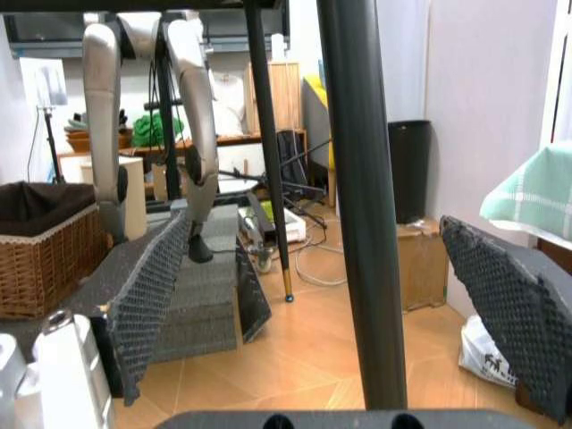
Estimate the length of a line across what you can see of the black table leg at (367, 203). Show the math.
Physical span: about 4.8 cm
Endpoints: (340, 206), (393, 201)
Apparent span = sqrt((393 - 340)^2 + (206 - 201)^2) = 53 px
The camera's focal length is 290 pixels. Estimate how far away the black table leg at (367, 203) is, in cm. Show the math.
Depth = focal length * physical span / apparent span = 290 * 4.8 / 53 = 26.3 cm
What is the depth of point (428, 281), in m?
0.92
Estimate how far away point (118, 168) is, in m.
0.88
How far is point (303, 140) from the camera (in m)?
2.25
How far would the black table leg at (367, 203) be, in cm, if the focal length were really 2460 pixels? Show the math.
Depth = focal length * physical span / apparent span = 2460 * 4.8 / 53 = 222.8 cm
